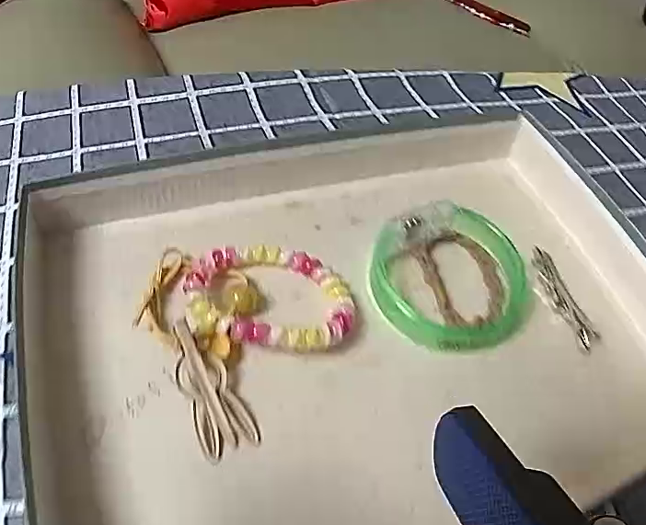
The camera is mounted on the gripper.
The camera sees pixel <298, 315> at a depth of 24.5 cm.
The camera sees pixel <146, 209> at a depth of 27.2 cm.
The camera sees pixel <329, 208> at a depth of 29.5 cm.
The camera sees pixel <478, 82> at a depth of 42.1 cm.
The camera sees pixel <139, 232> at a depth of 26.7 cm.
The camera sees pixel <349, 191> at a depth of 30.6 cm.
